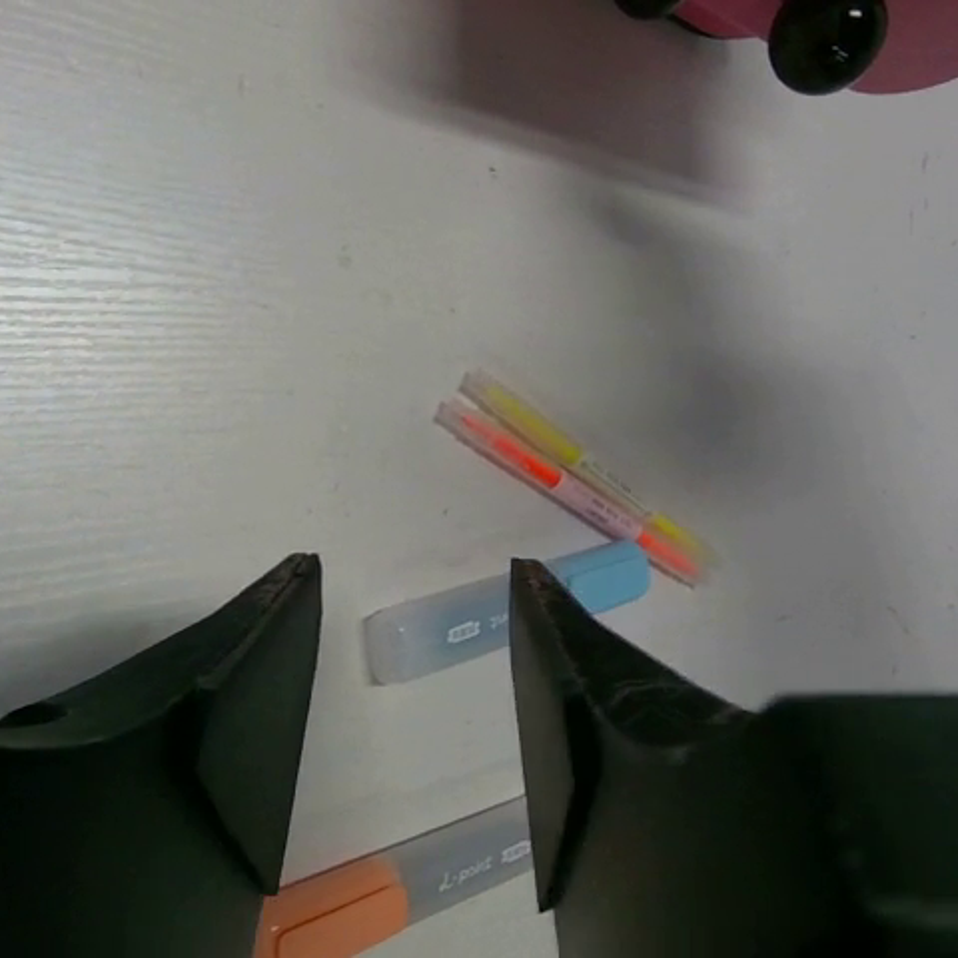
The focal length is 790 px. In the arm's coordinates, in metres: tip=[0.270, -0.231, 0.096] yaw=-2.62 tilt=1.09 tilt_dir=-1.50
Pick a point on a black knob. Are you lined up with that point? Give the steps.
Black knob: pixel (825, 40)
Going straight down, the gripper lands at: (229, 557)
Error right in the image ≈ 0.123 m
Error up in the image ≈ 0.142 m
Image right, in the arm's axes = (cos(yaw), sin(yaw)) = (cos(-2.62), sin(-2.62)) = (-0.867, -0.498)
Image up, in the arm's axes = (-sin(yaw), cos(yaw)) = (0.498, -0.867)
Move = error right * image right + error up * image up = 0.123 * (-0.867, -0.498) + 0.142 * (0.498, -0.867) = (-0.036, -0.184) m
Target = tip + move = (0.270, -0.231) + (-0.036, -0.184) = (0.234, -0.415) m
Distance to move = sqrt((-0.036)^2 + (-0.184)^2) = 0.187 m
Lined up (within 0.02 m)? 0.187 >= 0.02, so no
